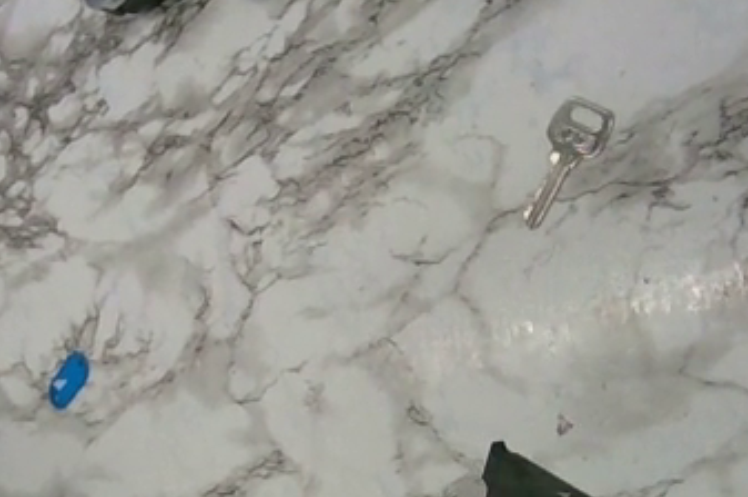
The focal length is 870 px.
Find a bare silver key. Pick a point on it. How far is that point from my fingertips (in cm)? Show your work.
Where the fingertips would meet: pixel (232, 479), depth: about 14.9 cm
Bare silver key: pixel (580, 127), depth: about 34.3 cm
Ahead = object depth - fingertip depth = 34.3 - 14.9 = 19.4 cm
Right of the fingertips: about 13.0 cm
Down from the fingertips: about -11.3 cm
Straight-line distance = sqrt(ahead^2 + right^2 + down^2) = sqrt(19.4^2 + 13.0^2 + (-11.3)^2) = 25.9 cm
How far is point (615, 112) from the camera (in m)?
0.334
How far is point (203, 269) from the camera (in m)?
0.494
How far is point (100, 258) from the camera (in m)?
0.562
